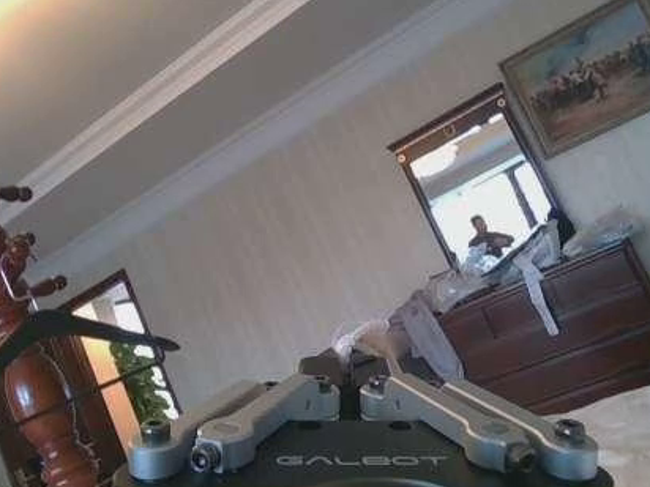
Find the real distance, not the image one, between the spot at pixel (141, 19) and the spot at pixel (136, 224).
2.298 m
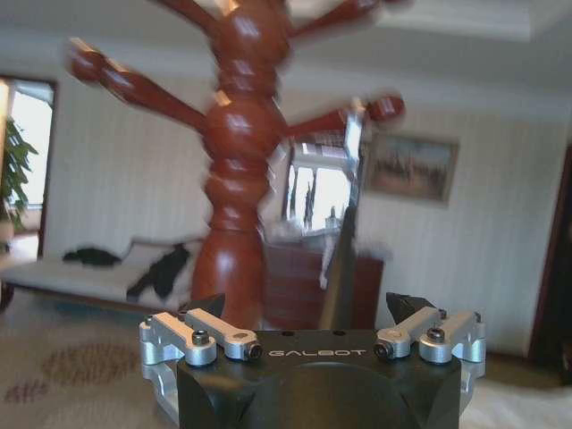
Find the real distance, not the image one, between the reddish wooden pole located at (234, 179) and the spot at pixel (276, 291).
2.696 m
